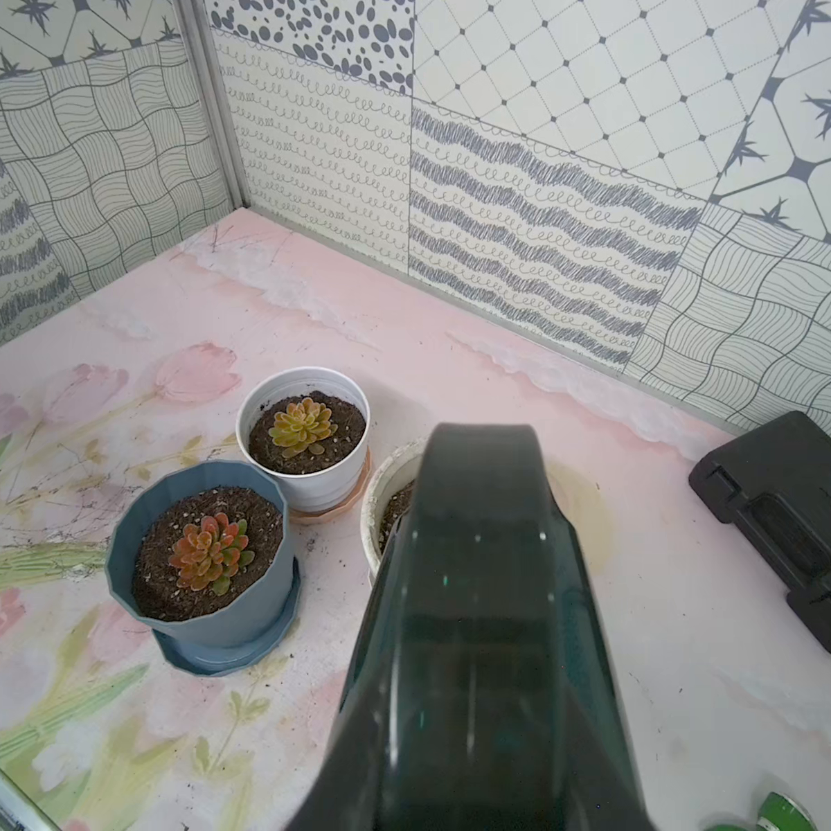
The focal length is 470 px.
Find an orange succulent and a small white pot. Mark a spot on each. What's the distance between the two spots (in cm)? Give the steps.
Orange succulent: at (211, 552), depth ≈ 39.1 cm
Small white pot: at (312, 492), depth ≈ 46.2 cm
Difference across the image ≈ 7.2 cm
Depth difference = 46.2 − 39.1 = 7.1 cm
Total distance = √(difference across the image² + depth difference²) = √(7.2² + 7.1²) = 10.1 cm
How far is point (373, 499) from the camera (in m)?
0.402
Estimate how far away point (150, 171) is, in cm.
77.7
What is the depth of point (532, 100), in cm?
57.6
